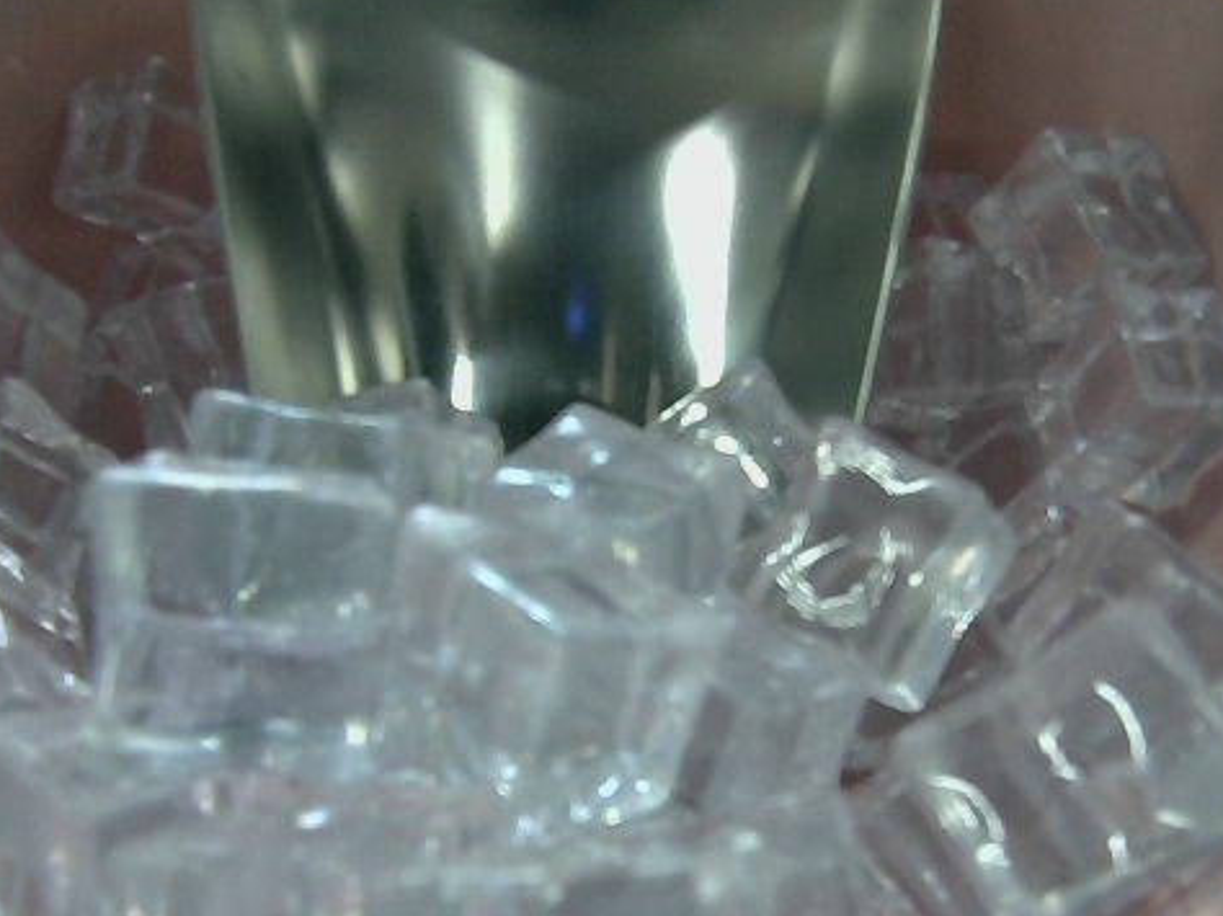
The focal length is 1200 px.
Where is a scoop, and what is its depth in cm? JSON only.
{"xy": [532, 189], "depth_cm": 17.0}
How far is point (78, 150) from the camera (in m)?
0.179
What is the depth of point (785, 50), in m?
0.172
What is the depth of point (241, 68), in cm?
16.6
